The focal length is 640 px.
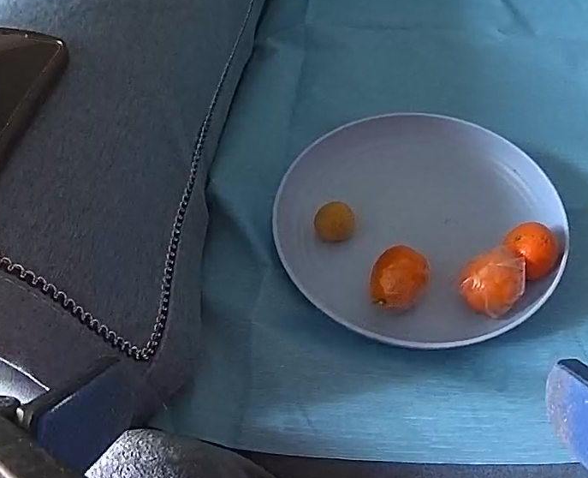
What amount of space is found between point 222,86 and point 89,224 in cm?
22.2

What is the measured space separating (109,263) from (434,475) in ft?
0.69

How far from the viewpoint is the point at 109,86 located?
1.169 ft

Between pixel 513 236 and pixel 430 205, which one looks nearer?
pixel 513 236

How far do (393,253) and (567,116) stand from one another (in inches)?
9.23

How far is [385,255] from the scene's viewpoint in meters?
0.40

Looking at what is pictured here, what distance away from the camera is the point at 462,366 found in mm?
373

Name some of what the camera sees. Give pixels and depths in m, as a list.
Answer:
- pale blue plate [431,170]: 0.465 m
- wrapped orange [491,281]: 0.373 m
- small yellowish fruit [334,223]: 0.428 m
- blue sofa armrest [123,49]: 0.376 m

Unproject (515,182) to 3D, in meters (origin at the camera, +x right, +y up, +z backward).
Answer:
(0.161, 0.040, -0.445)

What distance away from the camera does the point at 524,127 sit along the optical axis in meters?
0.50

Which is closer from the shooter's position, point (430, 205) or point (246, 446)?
point (246, 446)

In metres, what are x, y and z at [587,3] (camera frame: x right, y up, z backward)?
(0.316, 0.254, -0.606)

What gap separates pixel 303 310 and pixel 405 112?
0.701ft

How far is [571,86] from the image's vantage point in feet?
1.74

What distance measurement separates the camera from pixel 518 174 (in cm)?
44.6

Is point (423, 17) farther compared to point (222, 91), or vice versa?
point (423, 17)

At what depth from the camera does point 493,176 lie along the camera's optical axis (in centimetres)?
45.4

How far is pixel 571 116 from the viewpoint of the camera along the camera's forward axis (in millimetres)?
507
